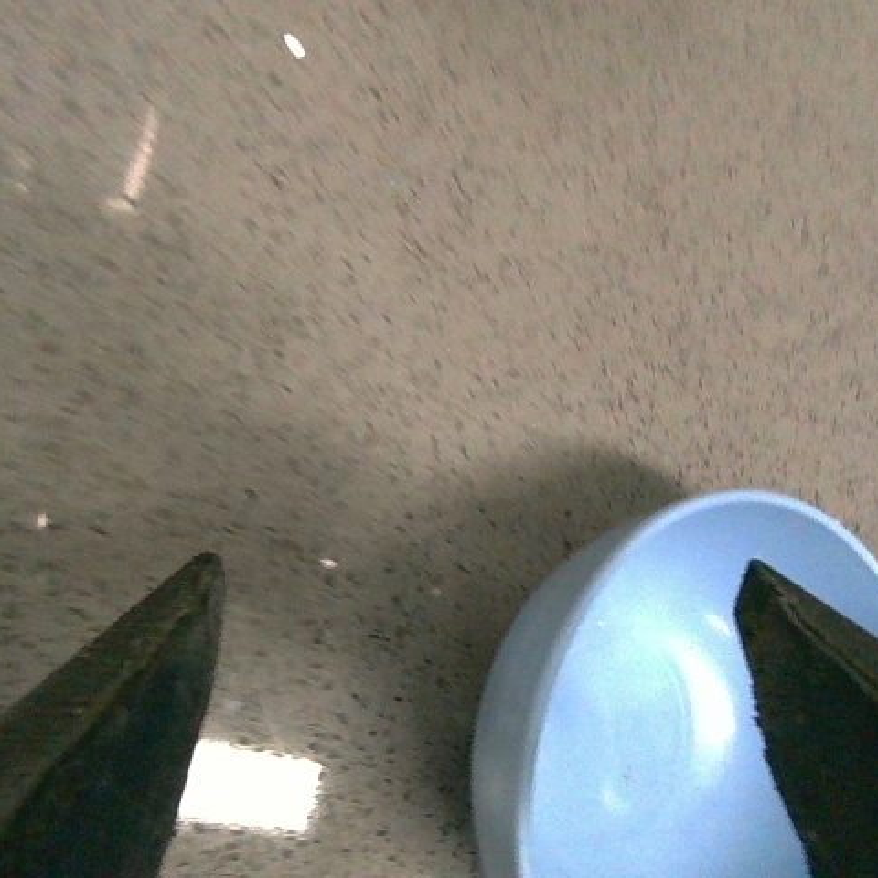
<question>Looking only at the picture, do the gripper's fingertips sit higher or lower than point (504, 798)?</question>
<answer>higher</answer>
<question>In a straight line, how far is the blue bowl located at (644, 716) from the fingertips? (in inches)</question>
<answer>5.8</answer>
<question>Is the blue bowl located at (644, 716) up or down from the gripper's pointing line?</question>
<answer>down</answer>
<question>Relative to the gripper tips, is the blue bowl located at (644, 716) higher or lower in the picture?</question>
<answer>lower</answer>
